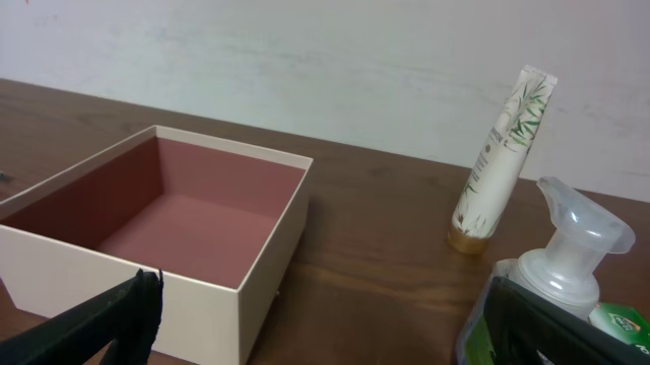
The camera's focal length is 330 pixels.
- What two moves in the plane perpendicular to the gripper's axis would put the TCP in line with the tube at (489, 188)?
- 0.169m right, 0.075m down
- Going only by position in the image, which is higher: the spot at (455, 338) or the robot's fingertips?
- the robot's fingertips
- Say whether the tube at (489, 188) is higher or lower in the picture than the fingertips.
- higher
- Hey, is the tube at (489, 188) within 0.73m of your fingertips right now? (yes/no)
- yes
